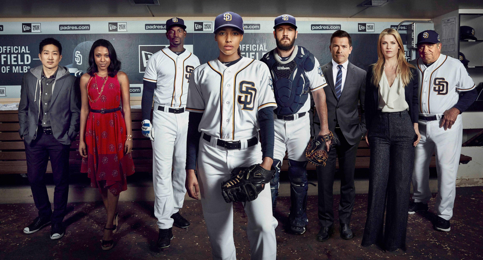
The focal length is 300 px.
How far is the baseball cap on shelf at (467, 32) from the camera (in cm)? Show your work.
Opposite edges: (459, 38), (477, 38)
Real span ≈ 24.1 cm
Span in the image = 477 − 459 = 18 px
Distance from the camera = focal length × real span ÷ span in the image = 300 × 24.1 ÷ 18 = 401.7 cm
